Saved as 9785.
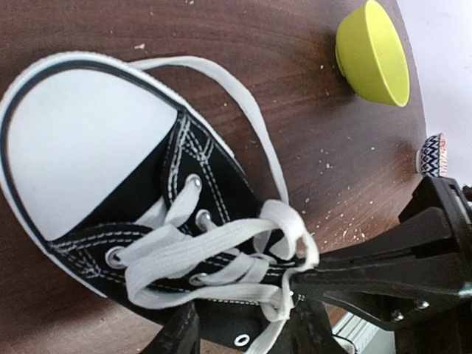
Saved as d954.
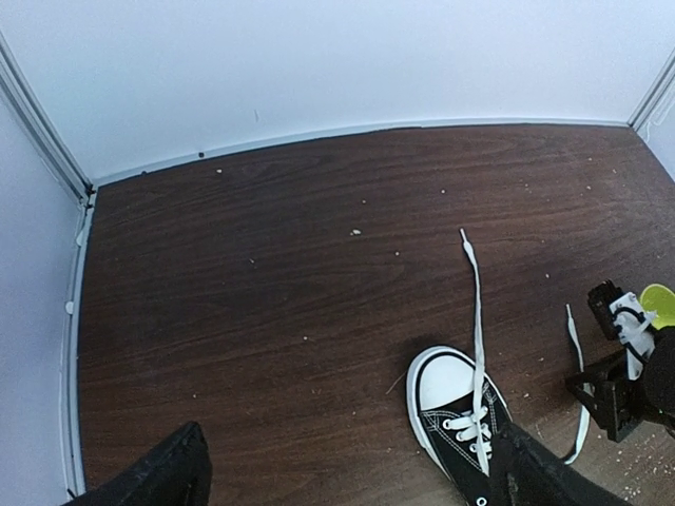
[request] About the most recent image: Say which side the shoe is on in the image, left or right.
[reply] Right.
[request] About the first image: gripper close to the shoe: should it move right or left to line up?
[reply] Left.
